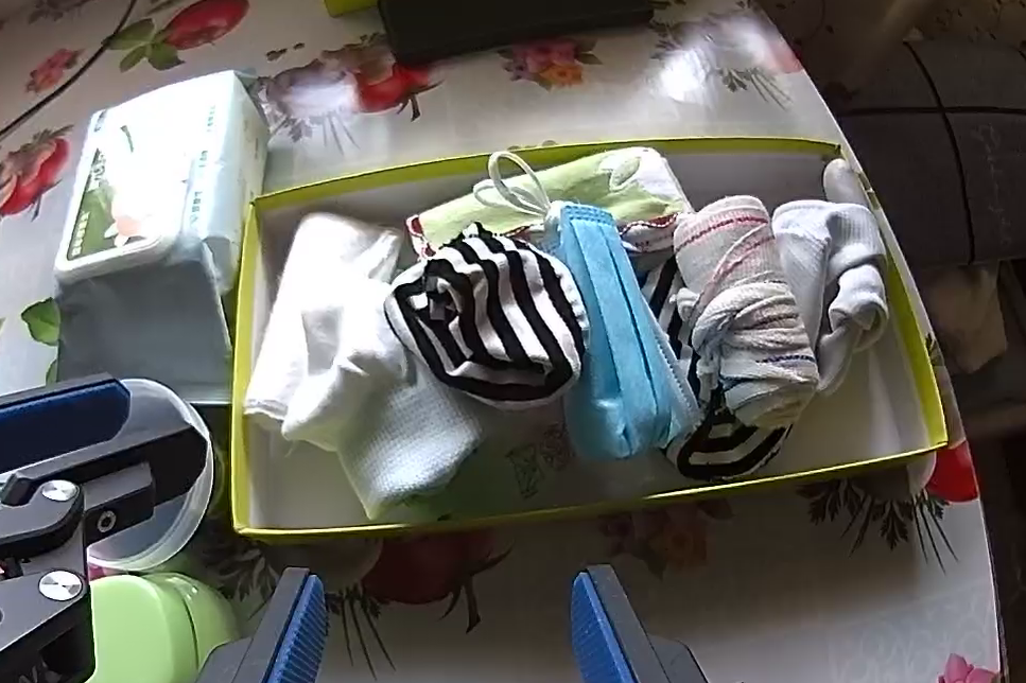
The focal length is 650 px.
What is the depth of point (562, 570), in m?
0.24
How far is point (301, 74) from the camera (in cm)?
34.9
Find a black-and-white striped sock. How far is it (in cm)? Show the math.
Position in the image: (494, 314)
Edges: (459, 389), (523, 243)
Size in pixels = sqrt((523 - 459)^2 + (389 - 243)^2) = 159 px
True size: about 5.2 cm
Distance = focal length * true size / size in pixels = 650 * 5.2 / 159 = 21.3 cm
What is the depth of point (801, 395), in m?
0.20
